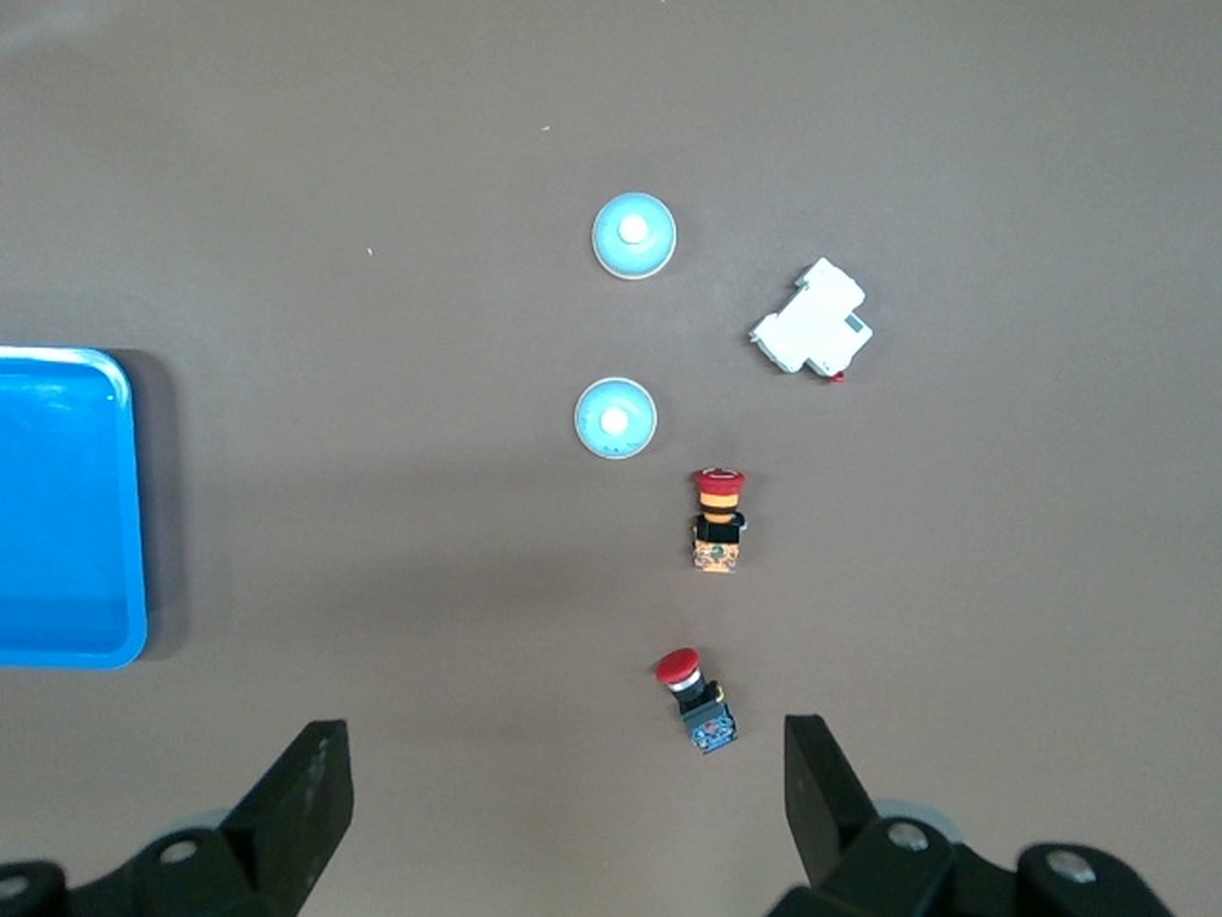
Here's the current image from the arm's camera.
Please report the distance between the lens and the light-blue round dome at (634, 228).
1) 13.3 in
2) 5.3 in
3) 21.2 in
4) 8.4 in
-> 3
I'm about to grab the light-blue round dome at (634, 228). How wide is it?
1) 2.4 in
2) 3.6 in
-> 1
